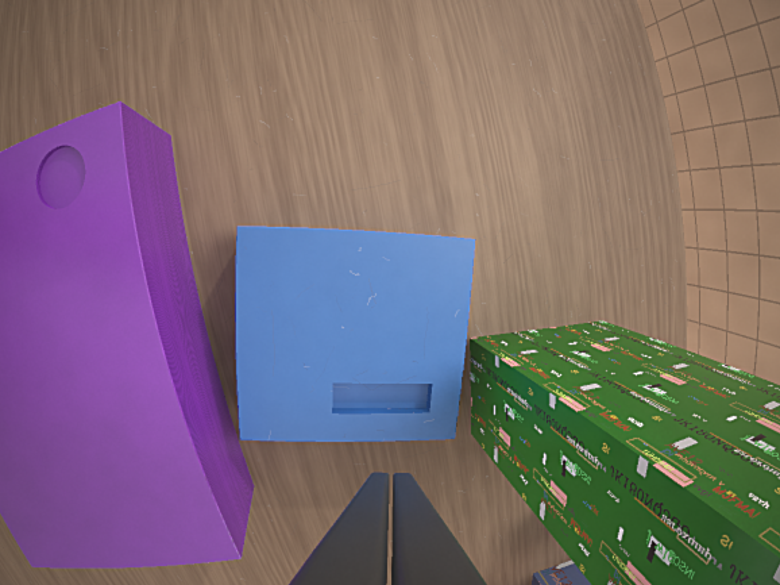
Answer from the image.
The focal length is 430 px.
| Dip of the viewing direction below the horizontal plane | 77 degrees |
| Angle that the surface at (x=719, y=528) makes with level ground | 90 degrees |
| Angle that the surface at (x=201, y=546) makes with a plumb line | 90 degrees |
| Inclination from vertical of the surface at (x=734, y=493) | 0 degrees |
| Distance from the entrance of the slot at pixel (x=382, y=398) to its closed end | 0.007 m |
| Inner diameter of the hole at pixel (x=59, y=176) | 0.026 m |
